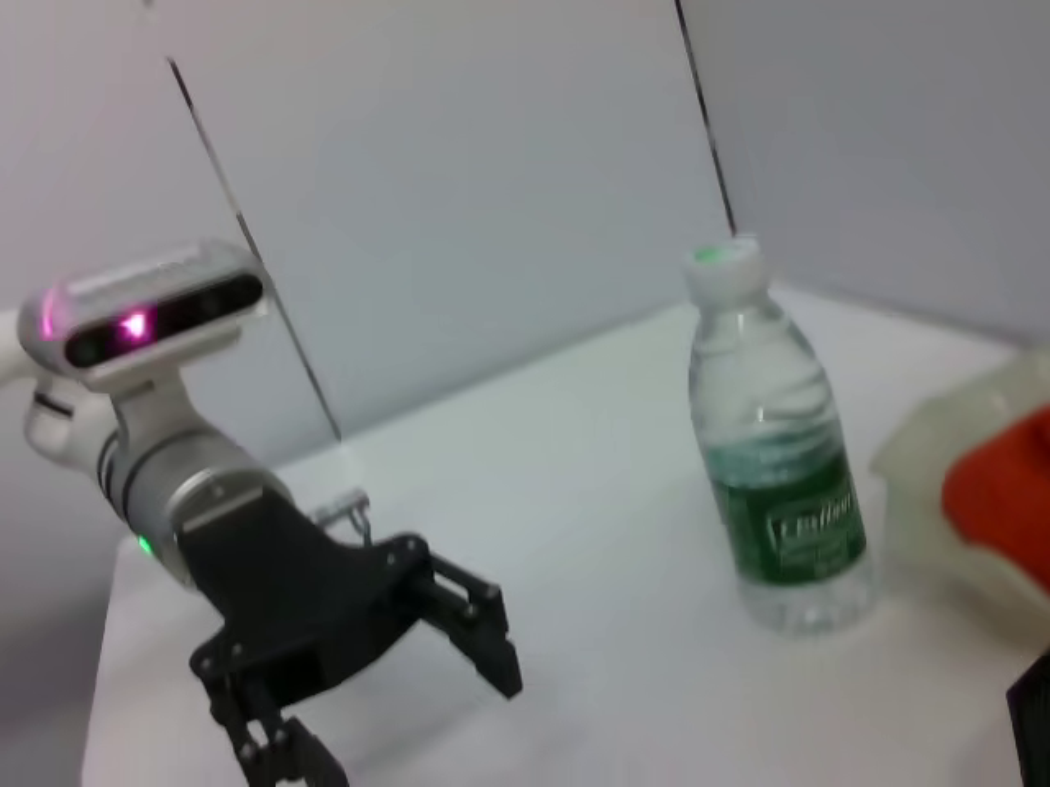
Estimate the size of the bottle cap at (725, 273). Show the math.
Real span: about 3.1 cm
Opposite edges: (687, 286), (764, 261)
Apparent span = sqrt((764 - 687)^2 + (286 - 261)^2) = 81 px
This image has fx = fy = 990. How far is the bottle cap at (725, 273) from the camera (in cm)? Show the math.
Depth = focal length * real span / apparent span = 990 * 3.1 / 81 = 37.9 cm
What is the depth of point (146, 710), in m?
0.559
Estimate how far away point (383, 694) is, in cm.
50.3
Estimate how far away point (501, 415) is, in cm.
80.1
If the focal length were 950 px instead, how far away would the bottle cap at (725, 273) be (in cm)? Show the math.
Depth = focal length * real span / apparent span = 950 * 3.1 / 81 = 36.4 cm
